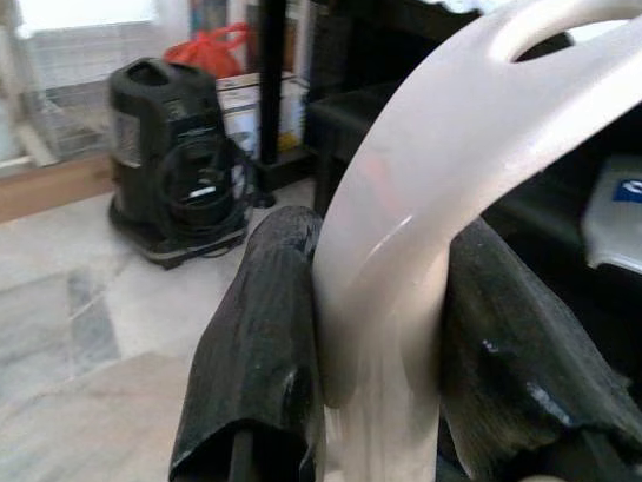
Of point (x=381, y=473) and point (x=90, y=466), the one nearer the lens is point (x=381, y=473).
distance from point (x=40, y=408) to point (x=355, y=169) is roughly 928 mm
Point (x=1, y=375) has a depth from the camera of 844 mm.
